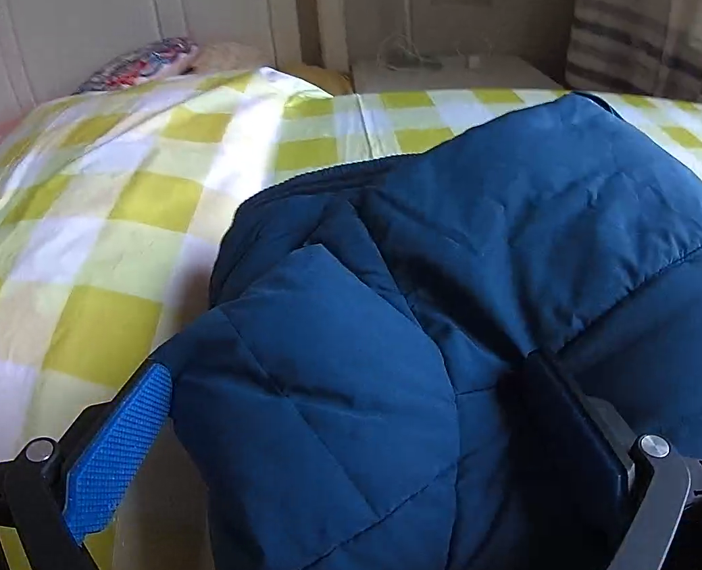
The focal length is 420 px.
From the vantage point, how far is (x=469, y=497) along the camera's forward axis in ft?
0.33

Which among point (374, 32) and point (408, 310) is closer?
point (408, 310)

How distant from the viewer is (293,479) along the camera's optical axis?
9.1 cm

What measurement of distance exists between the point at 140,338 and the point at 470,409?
15.2cm

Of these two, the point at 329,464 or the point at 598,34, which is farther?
the point at 598,34

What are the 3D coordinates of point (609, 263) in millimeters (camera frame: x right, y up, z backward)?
(93, 6, -130)

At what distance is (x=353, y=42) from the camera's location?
0.98 m

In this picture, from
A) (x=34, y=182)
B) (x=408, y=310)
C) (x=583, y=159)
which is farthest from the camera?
(x=34, y=182)

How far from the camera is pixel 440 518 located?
0.09 m

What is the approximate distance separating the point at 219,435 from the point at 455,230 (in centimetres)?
10.7

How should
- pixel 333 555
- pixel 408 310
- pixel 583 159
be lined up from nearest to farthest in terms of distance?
pixel 333 555
pixel 408 310
pixel 583 159

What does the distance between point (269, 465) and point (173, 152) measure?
269 mm

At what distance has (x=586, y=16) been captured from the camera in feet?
2.37

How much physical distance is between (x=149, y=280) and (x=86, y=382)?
0.07m

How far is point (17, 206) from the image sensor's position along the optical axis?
0.777 ft

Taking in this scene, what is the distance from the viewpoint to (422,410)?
108 mm

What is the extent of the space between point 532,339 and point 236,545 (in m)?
0.11

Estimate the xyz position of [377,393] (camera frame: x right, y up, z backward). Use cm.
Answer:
(0.7, -2.8, -10.6)

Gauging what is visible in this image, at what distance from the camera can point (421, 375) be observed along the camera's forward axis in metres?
0.12

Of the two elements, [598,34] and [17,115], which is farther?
[17,115]

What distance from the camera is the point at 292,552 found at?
8.1 centimetres

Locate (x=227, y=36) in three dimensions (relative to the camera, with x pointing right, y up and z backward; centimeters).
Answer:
(-32.5, 64.4, -91.7)
